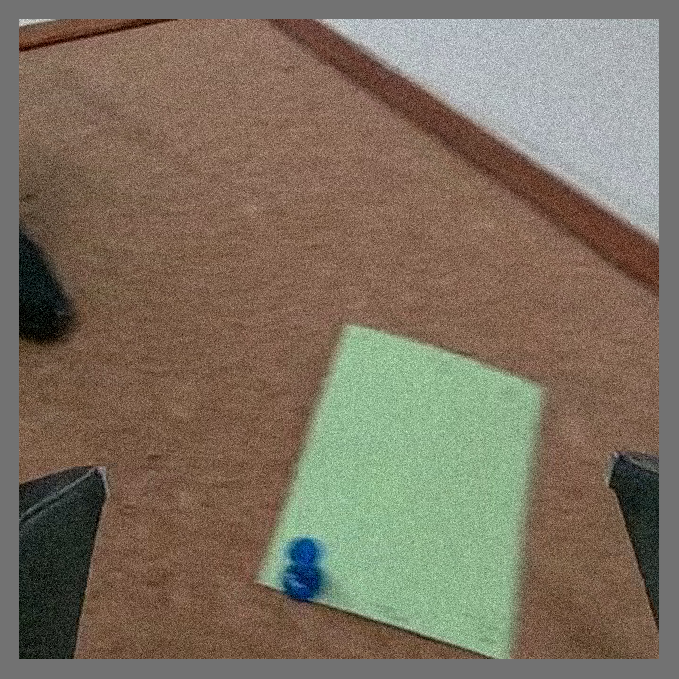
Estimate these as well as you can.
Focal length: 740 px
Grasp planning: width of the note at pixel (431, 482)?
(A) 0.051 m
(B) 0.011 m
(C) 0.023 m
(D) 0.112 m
A
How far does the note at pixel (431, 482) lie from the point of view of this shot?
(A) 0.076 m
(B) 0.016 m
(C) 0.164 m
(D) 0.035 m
C
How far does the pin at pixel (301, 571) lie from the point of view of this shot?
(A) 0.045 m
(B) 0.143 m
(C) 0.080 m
B
